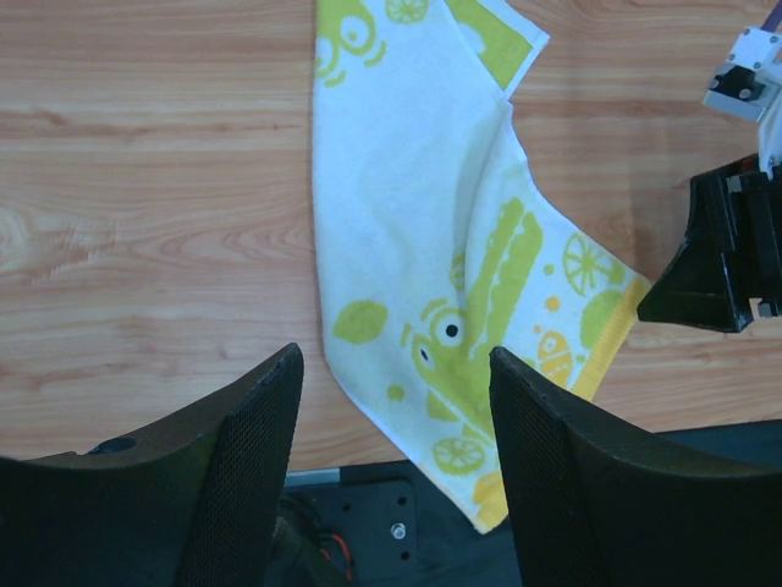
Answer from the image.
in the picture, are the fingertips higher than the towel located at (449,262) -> No.
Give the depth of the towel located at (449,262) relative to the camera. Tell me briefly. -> The towel located at (449,262) sits about 0.361 m away.
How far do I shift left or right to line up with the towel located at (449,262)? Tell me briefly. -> 0.038 m to the right, more or less.
